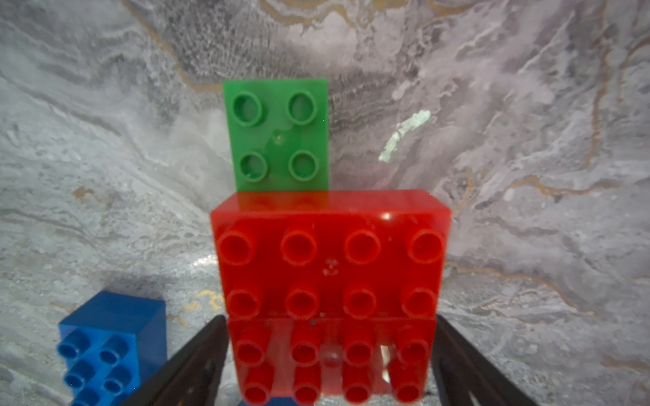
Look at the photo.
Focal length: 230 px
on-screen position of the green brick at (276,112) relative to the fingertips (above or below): Above.
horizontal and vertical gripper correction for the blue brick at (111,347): Left 9.0 cm, then down 0.7 cm.
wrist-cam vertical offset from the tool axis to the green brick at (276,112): Up 7.9 cm.
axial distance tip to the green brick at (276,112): 1.0 cm.
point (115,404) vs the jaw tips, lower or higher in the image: Lower.
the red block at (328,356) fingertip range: 2.3 cm.
